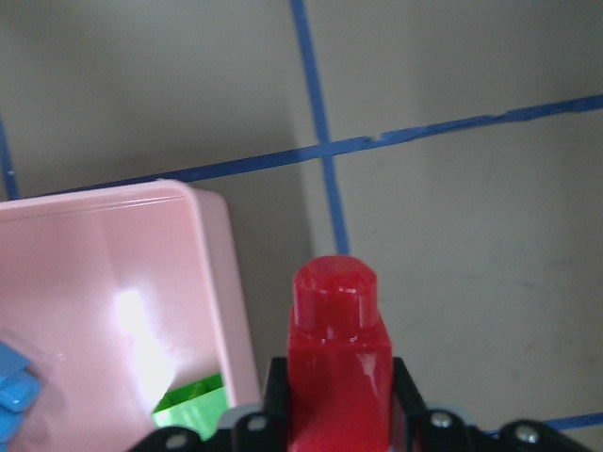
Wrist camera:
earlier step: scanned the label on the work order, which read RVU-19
Estimate how far from the lens the point at 527,156 is. Give it in cm. A rough figure will do.
around 31 cm
Quick check: how far is the red block at 340,367 from the point at 527,156 (cm)? A rough figure will do.
around 25 cm
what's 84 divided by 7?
84 divided by 7 is 12.
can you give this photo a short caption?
gripper beside a pink bin
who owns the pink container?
can't tell from the photo
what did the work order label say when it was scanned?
the work order label read RVU-19.
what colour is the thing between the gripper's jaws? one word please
red
